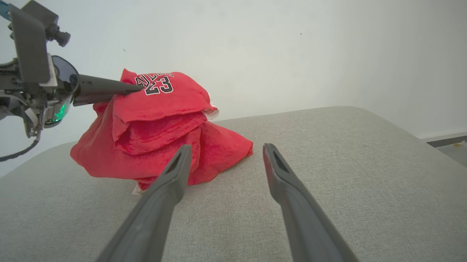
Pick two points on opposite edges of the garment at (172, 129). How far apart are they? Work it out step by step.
Real span ≈ 15.4 cm
Edges: (130, 178), (205, 91)
Span in the image = √((205 - 130)² + (178 - 91)²) = 115 px
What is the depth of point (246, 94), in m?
0.639
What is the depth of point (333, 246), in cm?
5.5
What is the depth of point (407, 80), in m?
0.614
